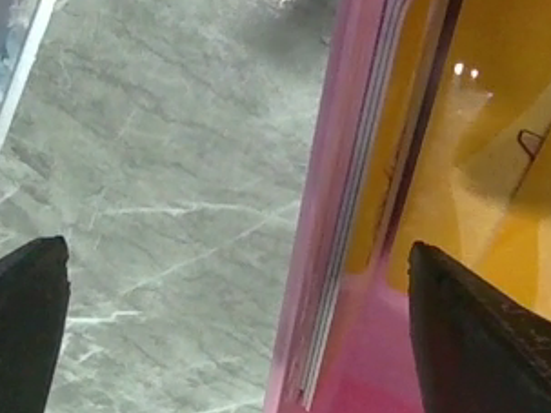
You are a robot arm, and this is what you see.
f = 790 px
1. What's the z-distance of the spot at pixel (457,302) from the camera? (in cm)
Roughly 11.1 cm from the viewpoint.
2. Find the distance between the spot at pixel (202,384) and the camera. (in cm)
That's 25.6 cm.
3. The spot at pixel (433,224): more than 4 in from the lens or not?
Yep
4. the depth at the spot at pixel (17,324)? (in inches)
Estimated at 4.7 in.
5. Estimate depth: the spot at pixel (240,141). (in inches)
About 7.7 in.
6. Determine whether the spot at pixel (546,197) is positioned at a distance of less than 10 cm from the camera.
Nope
